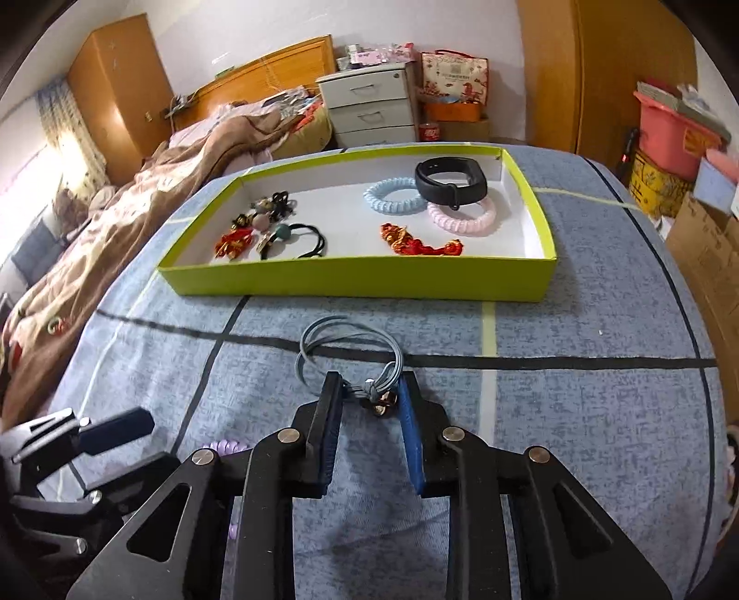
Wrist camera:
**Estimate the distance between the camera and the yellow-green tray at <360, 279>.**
roughly 14.7 cm

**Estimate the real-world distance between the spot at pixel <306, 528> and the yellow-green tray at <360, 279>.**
roughly 12.3 cm

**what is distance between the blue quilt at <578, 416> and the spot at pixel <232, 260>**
roughly 25.5 cm

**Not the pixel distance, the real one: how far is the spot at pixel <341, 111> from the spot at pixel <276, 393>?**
roughly 131.5 cm

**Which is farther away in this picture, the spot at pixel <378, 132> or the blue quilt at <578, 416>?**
the spot at pixel <378, 132>

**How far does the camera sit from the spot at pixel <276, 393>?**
roughly 13.3 cm

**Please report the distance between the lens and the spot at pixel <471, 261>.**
roughly 12.2 cm

